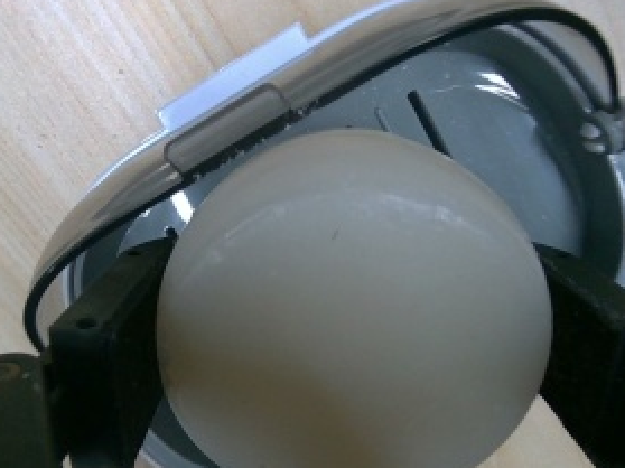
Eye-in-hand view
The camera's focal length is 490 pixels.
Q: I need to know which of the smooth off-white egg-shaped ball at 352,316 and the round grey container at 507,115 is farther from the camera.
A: The round grey container, it's more distant.
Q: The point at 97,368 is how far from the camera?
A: Looks like 6.5cm.
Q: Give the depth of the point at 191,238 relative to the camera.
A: It's about 7.6cm away.
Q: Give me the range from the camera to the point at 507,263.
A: Depth: 7.3cm.
